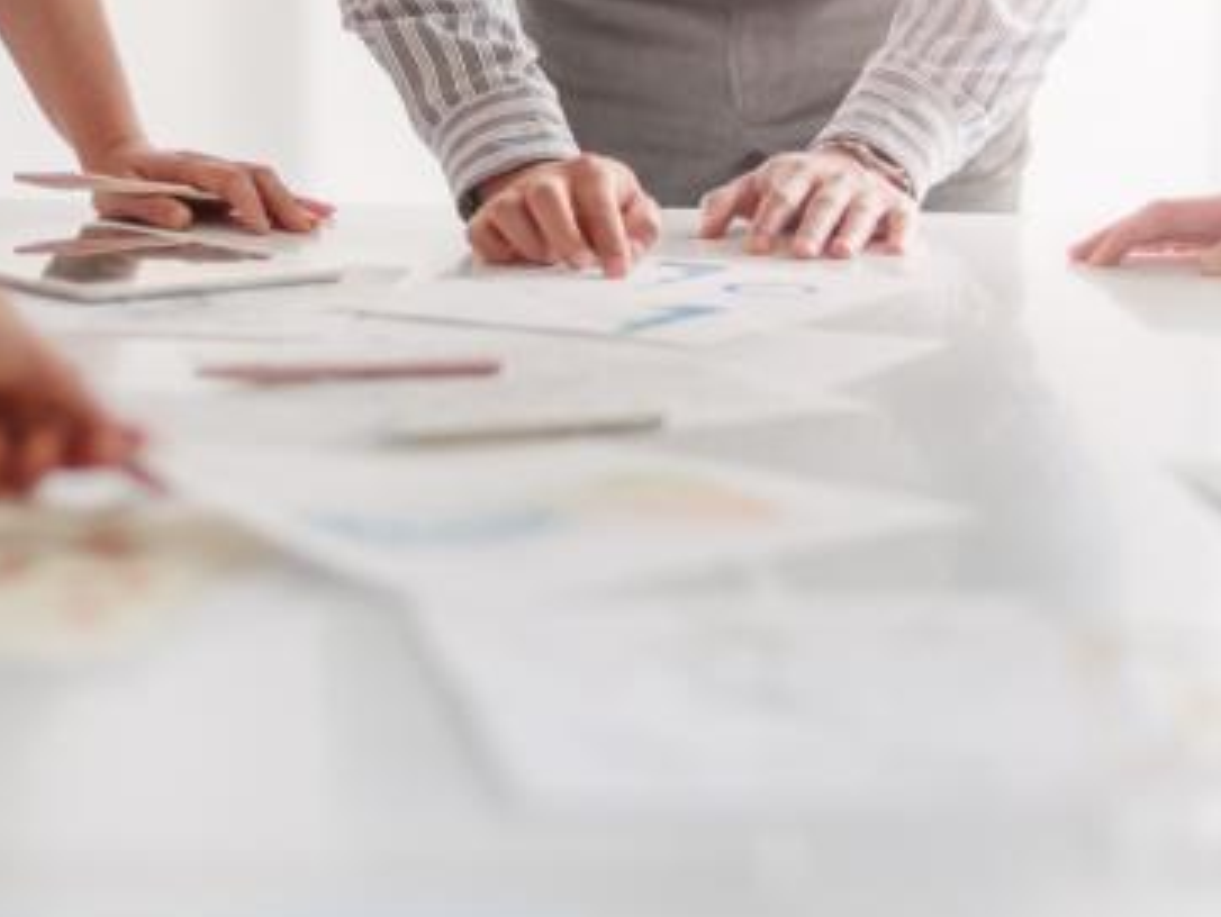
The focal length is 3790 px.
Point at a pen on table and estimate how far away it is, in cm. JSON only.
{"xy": [355, 372], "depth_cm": 175.9}
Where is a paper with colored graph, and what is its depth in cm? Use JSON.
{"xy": [537, 514], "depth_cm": 144.1}
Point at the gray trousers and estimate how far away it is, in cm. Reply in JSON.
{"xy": [716, 42], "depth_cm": 309.7}
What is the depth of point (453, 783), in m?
1.169
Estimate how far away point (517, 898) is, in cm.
109.7
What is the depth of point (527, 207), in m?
2.321
